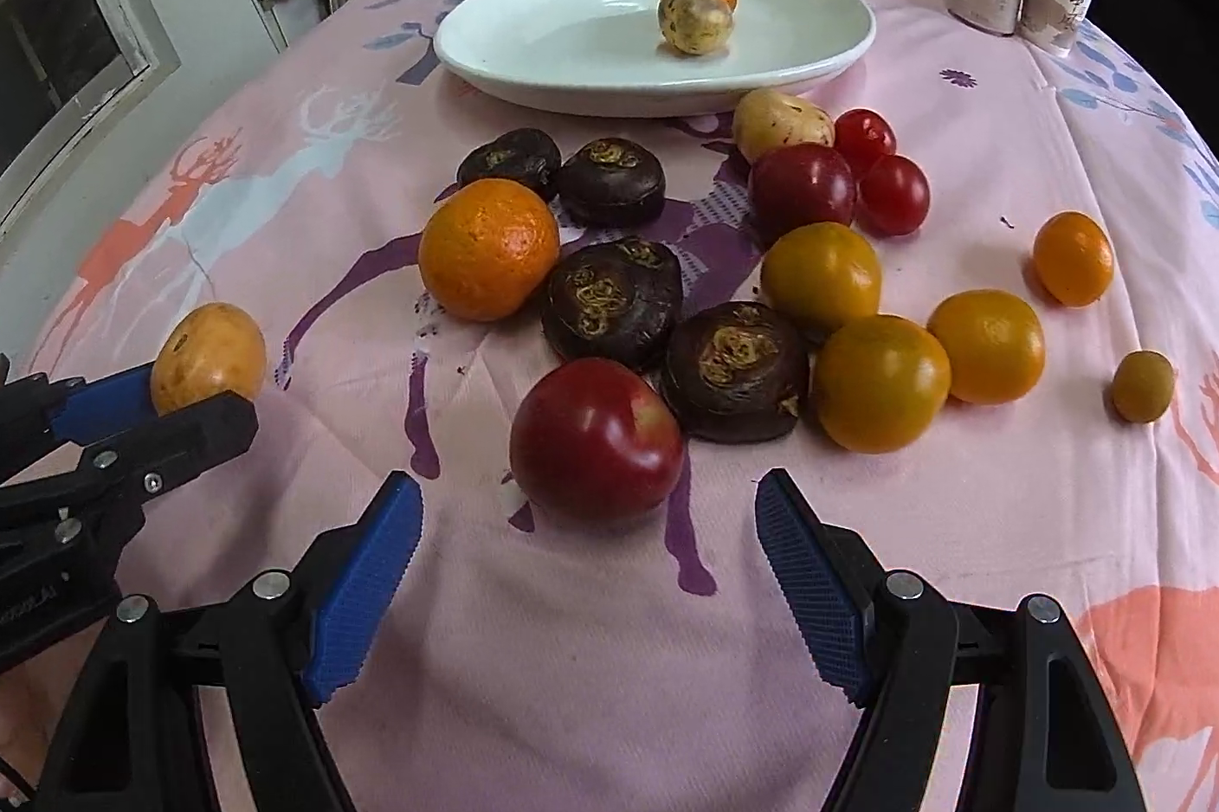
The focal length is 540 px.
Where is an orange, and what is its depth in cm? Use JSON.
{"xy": [489, 246], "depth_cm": 15.1}
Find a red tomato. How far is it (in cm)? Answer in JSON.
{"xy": [595, 441], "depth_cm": 11.4}
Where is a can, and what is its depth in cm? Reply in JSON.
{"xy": [989, 11], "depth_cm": 28.0}
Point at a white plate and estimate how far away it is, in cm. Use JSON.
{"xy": [566, 35], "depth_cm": 30.2}
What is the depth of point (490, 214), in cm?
15.3
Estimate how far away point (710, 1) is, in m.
0.233
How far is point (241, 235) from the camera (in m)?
0.234
